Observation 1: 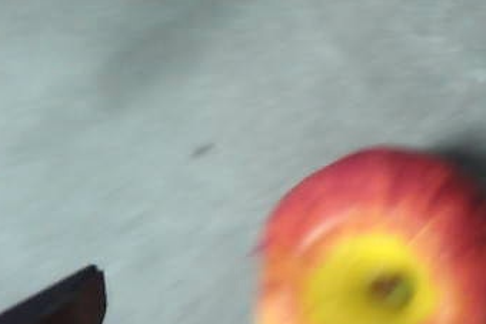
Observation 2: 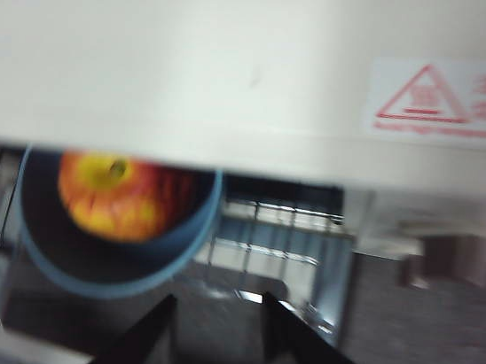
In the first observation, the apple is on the right.
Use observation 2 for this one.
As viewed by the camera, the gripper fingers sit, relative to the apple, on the right.
